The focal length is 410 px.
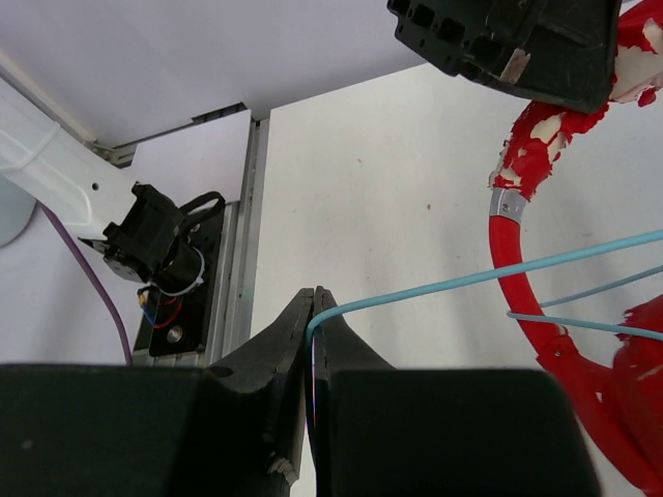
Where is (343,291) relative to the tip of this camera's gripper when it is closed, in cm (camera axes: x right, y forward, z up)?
(1.8, 27.9, -2.2)

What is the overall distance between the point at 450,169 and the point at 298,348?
16.49 inches

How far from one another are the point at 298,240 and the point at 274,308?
0.09m

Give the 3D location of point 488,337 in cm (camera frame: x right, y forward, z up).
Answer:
(13.9, 35.8, -7.3)

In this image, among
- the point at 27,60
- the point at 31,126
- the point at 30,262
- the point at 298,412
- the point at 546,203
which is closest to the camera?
the point at 298,412

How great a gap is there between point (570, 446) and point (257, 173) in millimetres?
579

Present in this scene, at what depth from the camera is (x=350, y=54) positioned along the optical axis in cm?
58.7

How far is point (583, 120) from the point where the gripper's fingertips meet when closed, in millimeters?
148

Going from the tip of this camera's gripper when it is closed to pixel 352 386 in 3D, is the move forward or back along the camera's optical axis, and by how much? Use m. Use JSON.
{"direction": "back", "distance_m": 0.115}

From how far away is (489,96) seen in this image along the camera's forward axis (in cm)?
50.2

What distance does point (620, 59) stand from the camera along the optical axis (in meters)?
0.17

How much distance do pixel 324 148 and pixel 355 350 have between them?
489 mm

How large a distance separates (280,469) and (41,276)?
69.5 centimetres

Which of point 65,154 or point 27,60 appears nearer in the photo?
point 65,154

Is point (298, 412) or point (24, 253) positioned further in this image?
point (24, 253)

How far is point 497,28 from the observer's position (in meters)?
0.11

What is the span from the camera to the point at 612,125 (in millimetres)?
425

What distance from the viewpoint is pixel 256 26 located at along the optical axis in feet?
1.80

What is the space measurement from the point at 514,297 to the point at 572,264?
0.746ft

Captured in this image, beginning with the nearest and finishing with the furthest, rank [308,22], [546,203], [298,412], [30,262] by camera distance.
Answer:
[298,412], [546,203], [308,22], [30,262]

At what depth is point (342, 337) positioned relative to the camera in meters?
0.10

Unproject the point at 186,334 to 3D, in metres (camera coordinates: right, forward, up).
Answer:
(-0.163, 0.456, -0.091)

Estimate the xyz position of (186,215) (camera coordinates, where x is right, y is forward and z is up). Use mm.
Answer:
(-191, 533, 51)

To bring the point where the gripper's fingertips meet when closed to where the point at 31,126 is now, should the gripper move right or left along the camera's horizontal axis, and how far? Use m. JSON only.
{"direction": "left", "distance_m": 0.223}

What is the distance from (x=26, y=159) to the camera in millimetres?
309

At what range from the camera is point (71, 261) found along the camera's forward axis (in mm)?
606

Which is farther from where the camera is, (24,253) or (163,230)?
(24,253)
